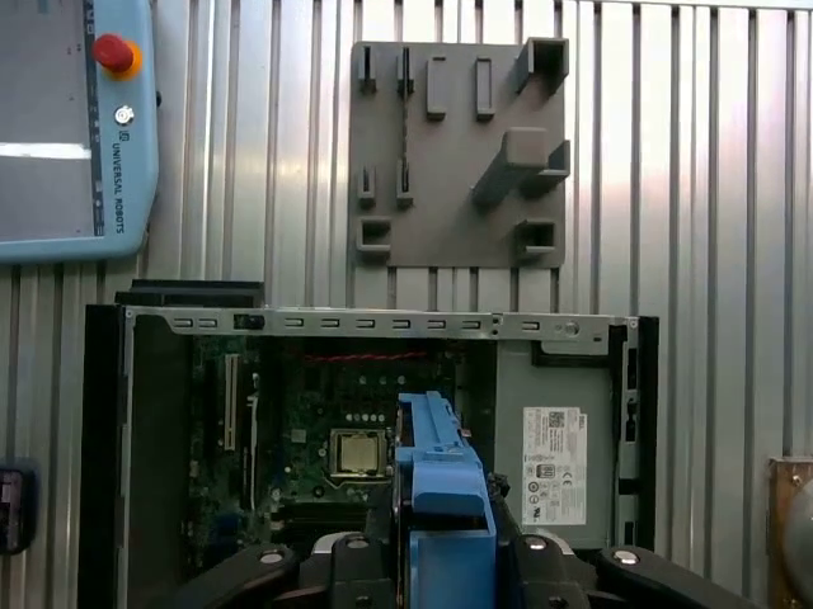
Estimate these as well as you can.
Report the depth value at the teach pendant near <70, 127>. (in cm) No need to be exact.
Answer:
44 cm.
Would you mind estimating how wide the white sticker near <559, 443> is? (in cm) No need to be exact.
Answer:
4 cm.
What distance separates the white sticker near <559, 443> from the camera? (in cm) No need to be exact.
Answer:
33 cm.
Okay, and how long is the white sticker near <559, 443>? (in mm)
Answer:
78 mm.
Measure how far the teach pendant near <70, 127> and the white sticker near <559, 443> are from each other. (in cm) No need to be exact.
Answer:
49 cm.
